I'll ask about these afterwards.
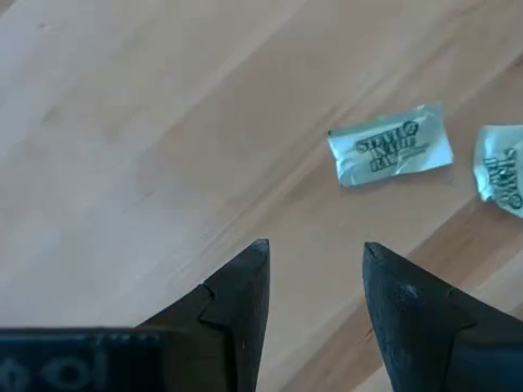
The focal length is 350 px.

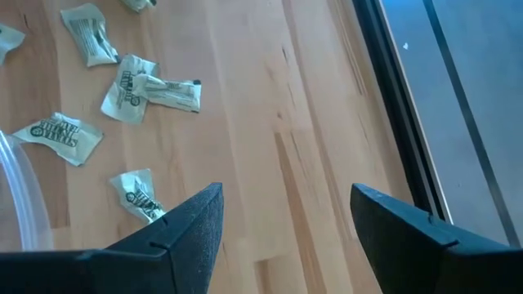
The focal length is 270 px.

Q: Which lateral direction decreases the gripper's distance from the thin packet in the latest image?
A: left
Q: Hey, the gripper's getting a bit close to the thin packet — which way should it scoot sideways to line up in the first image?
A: right
